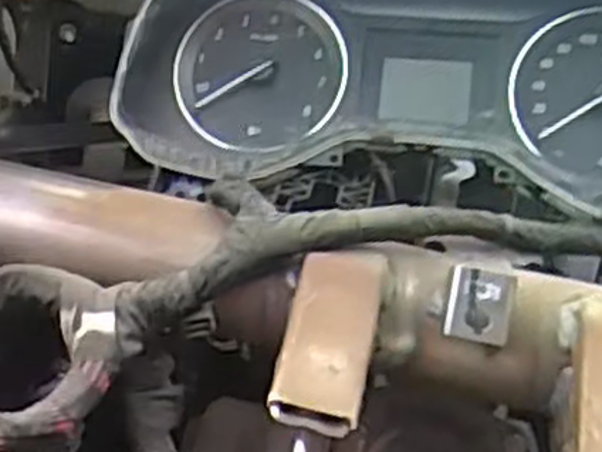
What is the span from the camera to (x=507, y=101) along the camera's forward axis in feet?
1.85

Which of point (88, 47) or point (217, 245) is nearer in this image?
point (217, 245)

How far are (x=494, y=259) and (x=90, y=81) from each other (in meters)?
0.35

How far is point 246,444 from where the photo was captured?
648 millimetres

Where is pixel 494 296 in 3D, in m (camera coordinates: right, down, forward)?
(0.089, 0.032, 0.495)

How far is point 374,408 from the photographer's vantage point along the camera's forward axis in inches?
25.03

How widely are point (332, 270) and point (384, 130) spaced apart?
0.11 m

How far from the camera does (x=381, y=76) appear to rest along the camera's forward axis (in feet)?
1.91

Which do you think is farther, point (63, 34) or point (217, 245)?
point (63, 34)

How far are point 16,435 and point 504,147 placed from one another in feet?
0.95

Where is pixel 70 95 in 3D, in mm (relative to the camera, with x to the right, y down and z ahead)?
(-177, -100, 758)

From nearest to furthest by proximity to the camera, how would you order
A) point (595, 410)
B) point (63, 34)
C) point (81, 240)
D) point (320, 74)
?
point (595, 410) < point (81, 240) < point (320, 74) < point (63, 34)

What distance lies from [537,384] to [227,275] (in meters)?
0.16

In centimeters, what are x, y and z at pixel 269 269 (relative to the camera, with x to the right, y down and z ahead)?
(-1.7, 2.2, 51.5)

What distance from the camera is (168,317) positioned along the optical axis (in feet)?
1.67

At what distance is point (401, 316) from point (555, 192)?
11.3cm

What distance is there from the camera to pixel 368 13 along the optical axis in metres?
0.59

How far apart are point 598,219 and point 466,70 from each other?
4.27 inches

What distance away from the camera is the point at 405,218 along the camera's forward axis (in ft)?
1.74

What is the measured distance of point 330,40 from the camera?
1.952 feet

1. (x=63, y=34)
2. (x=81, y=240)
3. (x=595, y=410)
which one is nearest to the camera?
(x=595, y=410)

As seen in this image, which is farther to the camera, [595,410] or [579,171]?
[579,171]

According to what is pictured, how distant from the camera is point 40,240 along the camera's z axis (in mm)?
536
